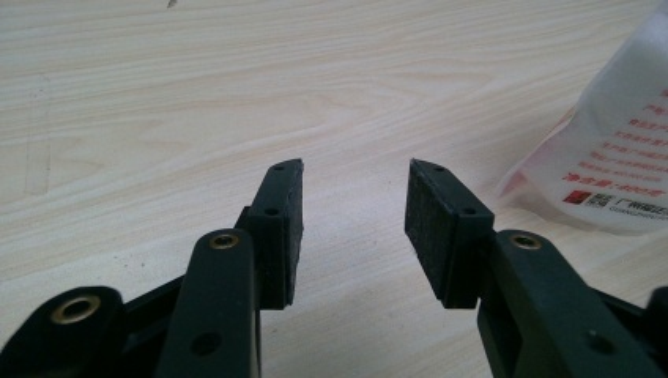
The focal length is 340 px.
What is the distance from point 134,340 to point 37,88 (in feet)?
0.652

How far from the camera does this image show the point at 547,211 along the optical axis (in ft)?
0.532

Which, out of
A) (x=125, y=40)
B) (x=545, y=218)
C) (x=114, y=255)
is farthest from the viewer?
(x=125, y=40)

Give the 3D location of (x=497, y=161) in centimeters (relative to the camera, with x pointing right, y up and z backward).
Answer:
(9.1, 1.5, -18.7)

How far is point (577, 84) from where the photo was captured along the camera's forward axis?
23.4 centimetres

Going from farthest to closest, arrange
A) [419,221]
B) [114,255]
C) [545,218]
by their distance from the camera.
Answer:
[545,218], [114,255], [419,221]

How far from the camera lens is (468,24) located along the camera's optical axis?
266mm

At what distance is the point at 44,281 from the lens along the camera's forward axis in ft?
0.433

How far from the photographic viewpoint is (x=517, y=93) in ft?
0.730

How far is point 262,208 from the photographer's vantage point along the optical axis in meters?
0.081

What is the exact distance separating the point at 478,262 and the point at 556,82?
213 mm

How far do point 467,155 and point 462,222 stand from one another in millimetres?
121

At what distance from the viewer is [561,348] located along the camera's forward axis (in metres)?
0.049

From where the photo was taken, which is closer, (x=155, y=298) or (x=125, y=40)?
(x=155, y=298)

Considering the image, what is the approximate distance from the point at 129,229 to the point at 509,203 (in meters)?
0.178

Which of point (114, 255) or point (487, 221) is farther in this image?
point (114, 255)

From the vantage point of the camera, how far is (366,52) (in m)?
0.232

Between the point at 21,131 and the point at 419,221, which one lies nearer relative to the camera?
the point at 419,221

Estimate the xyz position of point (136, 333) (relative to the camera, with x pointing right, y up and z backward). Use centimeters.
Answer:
(-3.7, -2.7, -6.3)

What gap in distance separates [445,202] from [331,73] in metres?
0.156

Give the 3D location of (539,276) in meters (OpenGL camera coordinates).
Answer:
(0.039, -0.017, -0.064)

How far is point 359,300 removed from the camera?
138 mm

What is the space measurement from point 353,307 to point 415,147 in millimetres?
95
